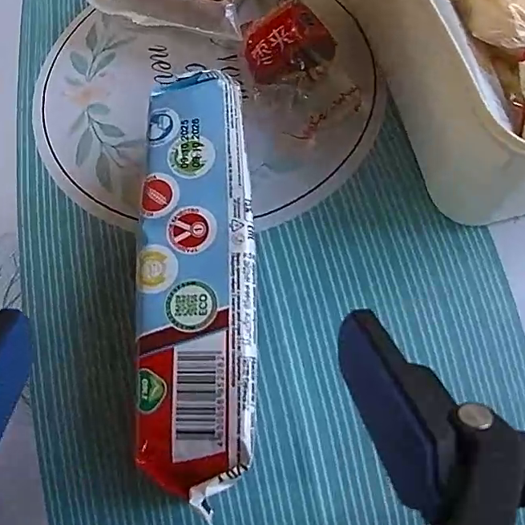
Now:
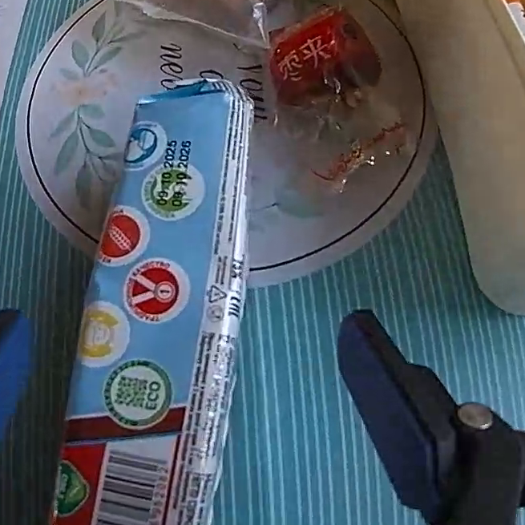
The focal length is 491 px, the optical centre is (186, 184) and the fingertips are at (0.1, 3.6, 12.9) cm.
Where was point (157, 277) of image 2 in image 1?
[190, 220]
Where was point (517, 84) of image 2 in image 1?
[440, 48]
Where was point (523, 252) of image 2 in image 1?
[465, 175]
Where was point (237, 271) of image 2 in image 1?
[248, 207]
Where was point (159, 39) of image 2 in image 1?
[147, 42]
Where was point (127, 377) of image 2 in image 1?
[181, 295]
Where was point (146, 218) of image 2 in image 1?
[174, 179]
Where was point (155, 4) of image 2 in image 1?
[141, 13]
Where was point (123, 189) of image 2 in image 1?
[151, 161]
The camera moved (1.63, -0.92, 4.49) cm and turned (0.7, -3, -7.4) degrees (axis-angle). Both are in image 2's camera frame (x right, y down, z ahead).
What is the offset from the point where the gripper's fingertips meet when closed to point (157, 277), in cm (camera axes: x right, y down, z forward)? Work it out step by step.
Match in image 1: (190, 220)
Lens distortion: small
Without the rotation = (190, 220) rotated by (-0.7, 3, 7.4) degrees = (211, 228)
Disparity in x = 211 − 157 = 54 px
Pixels from centre = 211 − 186 = 25 px
Depth = (focal length × move right − pixels from centre × move ahead) / disparity = (491 × 1.63 − 25 × 4.49) / 54 = (800.33 − 112.25) / 54 = 688.08 / 54 = 12.7 cm
Right of the camera = (x − centre x) × depth / focal length = (157 − 186) × 12.7 / 491 = -0.8 cm
Down from the camera = (y − centre y) × depth / focal length = (277 − 184) × 12.7 / 491 = 2.4 cm
From the fingertips = (right, down, depth) − fingertips = (-0.8, 2.4, 12.7) − (0.1, 3.6, 12.9) = (-0.9, -1.2, -0.2) cm
Would closing now pinch that exact spot? maybe
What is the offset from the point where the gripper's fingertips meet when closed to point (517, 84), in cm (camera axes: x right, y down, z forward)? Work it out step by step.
Match in image 1: (440, 48)
Lens distortion: too large to triangulate
Depth ≈ 11.0 cm
Right of the camera ≈ 9.1 cm
Down from the camera ≈ -2.7 cm
From the fingertips = (right, down, depth) − fingertips = (9.1, -2.7, 11.0) − (0.1, 3.6, 12.9) = (9.0, -6.3, -1.9) cm
Would closing now pinch that exact spot? no
